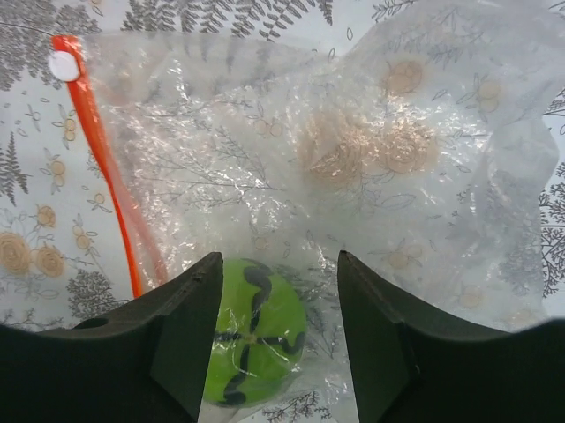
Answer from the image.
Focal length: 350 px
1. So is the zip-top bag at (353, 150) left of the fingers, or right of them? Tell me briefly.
Hmm, right.
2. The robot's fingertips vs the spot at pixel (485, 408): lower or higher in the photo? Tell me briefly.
In the photo, the robot's fingertips appear higher than the spot at pixel (485, 408).
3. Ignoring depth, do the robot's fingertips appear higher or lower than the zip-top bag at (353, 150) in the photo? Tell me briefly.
The robot's fingertips are lower in the photo.
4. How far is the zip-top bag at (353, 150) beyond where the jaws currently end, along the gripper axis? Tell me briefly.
Around 8.2 cm forward.
